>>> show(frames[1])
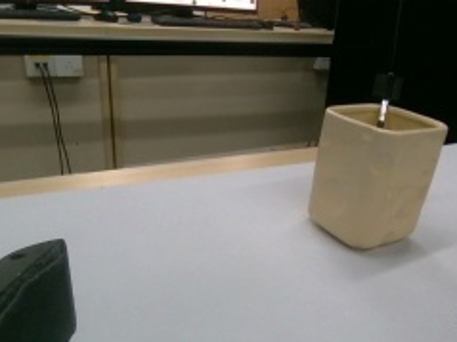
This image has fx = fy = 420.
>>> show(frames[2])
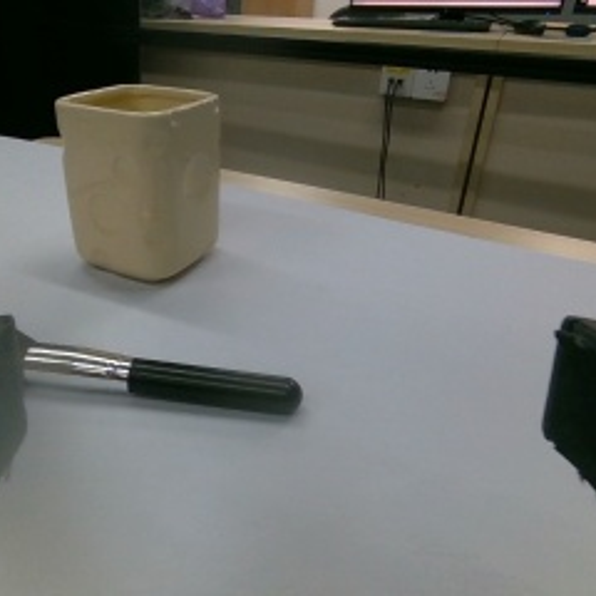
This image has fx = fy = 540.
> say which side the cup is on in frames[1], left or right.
Right.
